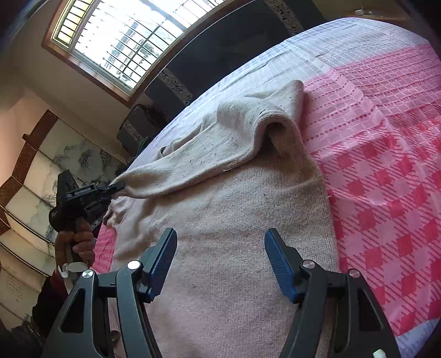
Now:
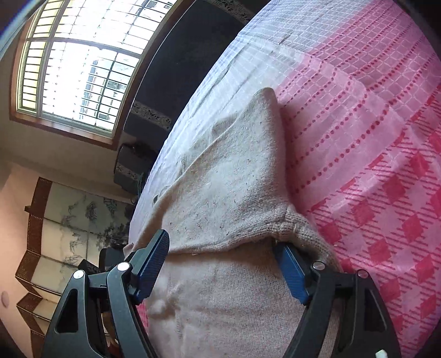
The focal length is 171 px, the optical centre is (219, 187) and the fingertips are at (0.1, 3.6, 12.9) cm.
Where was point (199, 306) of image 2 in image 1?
[181, 234]
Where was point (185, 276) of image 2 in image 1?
[176, 208]
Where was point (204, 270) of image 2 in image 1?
[199, 199]
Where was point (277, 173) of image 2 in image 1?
[295, 126]
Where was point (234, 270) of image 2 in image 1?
[231, 196]
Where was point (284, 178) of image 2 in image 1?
[299, 130]
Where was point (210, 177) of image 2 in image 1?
[232, 127]
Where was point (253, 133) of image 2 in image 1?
[282, 103]
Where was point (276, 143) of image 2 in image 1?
[297, 111]
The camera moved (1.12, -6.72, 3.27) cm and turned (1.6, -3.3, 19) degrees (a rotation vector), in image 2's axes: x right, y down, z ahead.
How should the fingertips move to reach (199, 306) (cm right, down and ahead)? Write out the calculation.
Match in image 1: (181, 234)
Lens distortion: too large to triangulate
Depth ≈ 16.4 cm
Right of the camera ≈ -2.5 cm
Down from the camera ≈ 14.1 cm
Offset = (right, down, depth) - fingertips = (-2.5, 14.1, 16.4) - (0.1, 3.6, 12.9) = (-2.6, 10.5, 3.5) cm
Between the fingers? no
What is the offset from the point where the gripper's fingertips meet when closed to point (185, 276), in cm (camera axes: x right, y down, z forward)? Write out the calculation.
Match in image 1: (176, 208)
Lens distortion: too large to triangulate
Depth ≈ 20.2 cm
Right of the camera ≈ -4.6 cm
Down from the camera ≈ 11.9 cm
Offset = (right, down, depth) - fingertips = (-4.6, 11.9, 20.2) - (0.1, 3.6, 12.9) = (-4.7, 8.3, 7.3) cm
Between the fingers? no
